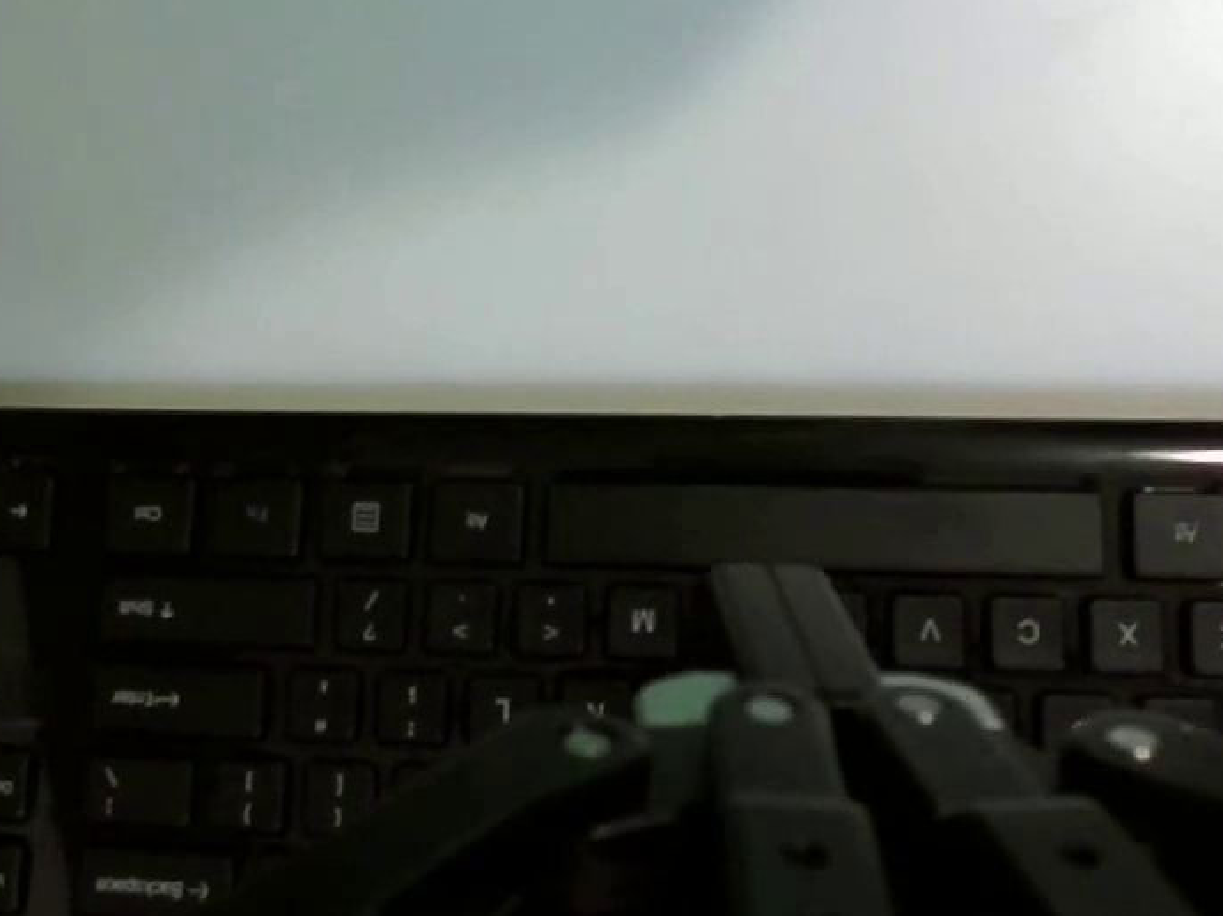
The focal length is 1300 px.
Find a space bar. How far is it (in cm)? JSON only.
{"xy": [823, 528], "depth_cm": 26.5}
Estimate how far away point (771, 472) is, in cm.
27.0
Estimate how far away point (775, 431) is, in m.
0.271
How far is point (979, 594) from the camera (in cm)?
26.1
